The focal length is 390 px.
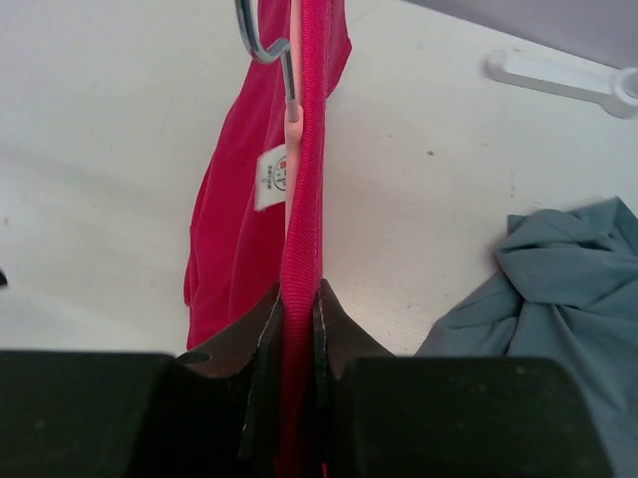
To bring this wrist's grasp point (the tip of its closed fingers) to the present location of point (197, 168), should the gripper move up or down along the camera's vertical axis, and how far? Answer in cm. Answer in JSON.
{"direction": "up", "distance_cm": 11.3}

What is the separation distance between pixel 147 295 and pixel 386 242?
287 millimetres

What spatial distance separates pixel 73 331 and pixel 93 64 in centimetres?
35.7

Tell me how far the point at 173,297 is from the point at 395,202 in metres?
0.29

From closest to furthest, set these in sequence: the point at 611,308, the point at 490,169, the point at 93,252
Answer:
the point at 611,308 < the point at 93,252 < the point at 490,169

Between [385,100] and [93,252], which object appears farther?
[385,100]

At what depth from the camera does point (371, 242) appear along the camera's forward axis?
18.47 inches

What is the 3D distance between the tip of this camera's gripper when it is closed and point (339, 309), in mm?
41

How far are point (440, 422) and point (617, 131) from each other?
633 millimetres

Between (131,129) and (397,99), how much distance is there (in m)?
0.35

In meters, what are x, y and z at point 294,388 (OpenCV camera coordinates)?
(-0.007, 0.039, 0.104)

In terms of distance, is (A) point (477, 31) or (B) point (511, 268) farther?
(A) point (477, 31)

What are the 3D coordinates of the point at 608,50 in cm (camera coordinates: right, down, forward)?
(39.4, -26.5, 52.6)

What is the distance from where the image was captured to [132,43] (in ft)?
1.76

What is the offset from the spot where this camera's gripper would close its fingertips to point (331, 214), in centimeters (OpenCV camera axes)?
(2.1, -5.4, 32.8)

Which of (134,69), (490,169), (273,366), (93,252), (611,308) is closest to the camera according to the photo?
(273,366)

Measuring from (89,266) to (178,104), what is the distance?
0.24 m

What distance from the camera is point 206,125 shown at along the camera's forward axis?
506 mm

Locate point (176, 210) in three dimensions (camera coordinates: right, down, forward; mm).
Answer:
(-174, -42, 477)

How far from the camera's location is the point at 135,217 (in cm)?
47.4

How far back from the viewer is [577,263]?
41.0 centimetres

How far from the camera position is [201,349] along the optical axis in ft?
0.27

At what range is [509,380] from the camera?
0.111 ft

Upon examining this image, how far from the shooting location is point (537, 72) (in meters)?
0.51

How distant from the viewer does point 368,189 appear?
19.12 inches

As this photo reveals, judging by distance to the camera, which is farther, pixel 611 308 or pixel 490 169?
pixel 490 169

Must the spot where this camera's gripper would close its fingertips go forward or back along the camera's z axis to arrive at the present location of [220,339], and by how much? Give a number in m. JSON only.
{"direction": "back", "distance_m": 0.061}
